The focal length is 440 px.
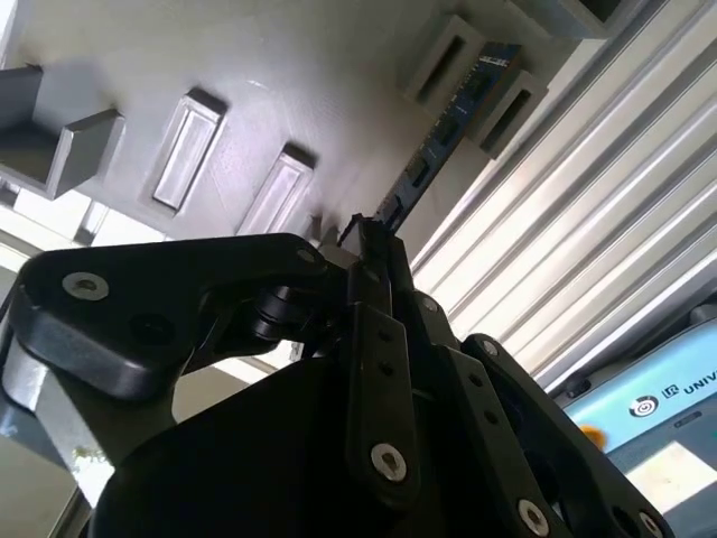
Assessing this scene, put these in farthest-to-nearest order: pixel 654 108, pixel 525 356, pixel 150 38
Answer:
pixel 525 356
pixel 654 108
pixel 150 38

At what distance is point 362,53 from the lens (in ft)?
0.63

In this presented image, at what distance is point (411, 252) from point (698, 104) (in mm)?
159

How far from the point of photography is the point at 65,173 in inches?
7.09

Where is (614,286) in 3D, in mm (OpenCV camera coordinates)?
(157, 11, 268)

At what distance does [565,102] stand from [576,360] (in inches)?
6.71

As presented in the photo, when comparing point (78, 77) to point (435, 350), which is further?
point (78, 77)

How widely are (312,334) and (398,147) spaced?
5.14 inches

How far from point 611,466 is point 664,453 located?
283mm

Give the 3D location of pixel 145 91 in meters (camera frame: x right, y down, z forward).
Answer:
(-0.095, -0.079, 0.196)

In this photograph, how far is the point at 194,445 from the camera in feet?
0.20

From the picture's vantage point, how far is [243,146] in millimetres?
209

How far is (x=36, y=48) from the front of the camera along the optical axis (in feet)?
0.61

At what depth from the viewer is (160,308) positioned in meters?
0.07

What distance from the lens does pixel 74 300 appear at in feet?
0.22

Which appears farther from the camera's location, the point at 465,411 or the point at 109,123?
the point at 109,123

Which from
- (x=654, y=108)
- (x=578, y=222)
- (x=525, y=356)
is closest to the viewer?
(x=654, y=108)

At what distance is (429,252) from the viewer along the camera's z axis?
0.25 m

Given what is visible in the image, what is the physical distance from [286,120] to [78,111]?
93mm

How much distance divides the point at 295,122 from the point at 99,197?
105mm

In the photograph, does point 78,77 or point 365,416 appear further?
point 78,77

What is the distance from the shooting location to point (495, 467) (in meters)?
0.07

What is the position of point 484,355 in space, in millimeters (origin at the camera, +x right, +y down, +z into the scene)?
(32, 22, 111)
